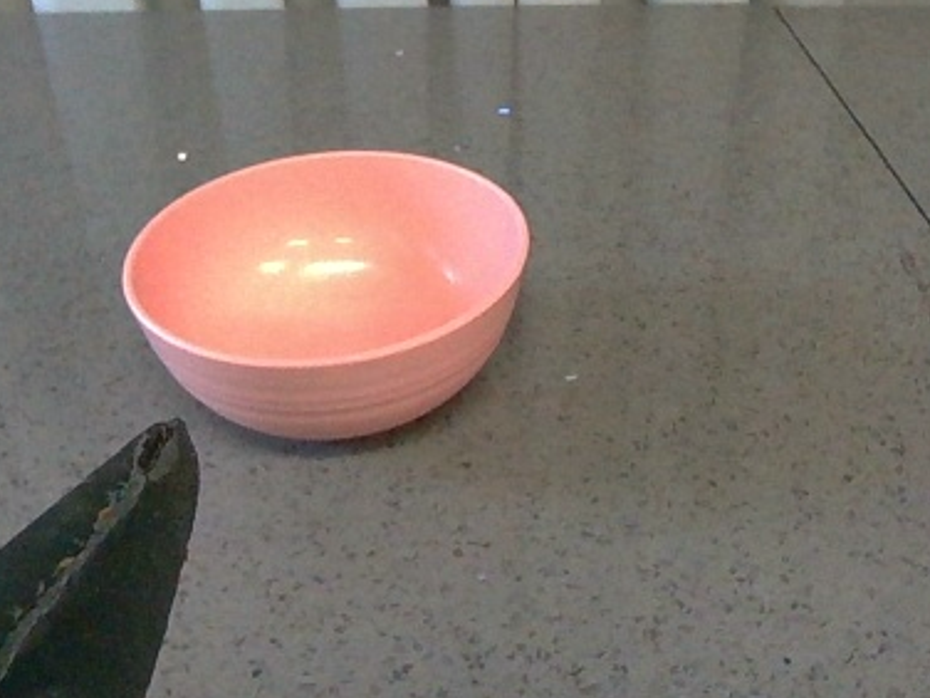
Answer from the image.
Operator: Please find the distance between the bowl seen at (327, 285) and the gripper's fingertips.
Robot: 29.8 centimetres
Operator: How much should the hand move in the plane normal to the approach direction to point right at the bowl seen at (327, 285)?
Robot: left 7.1 centimetres and down 14.8 centimetres
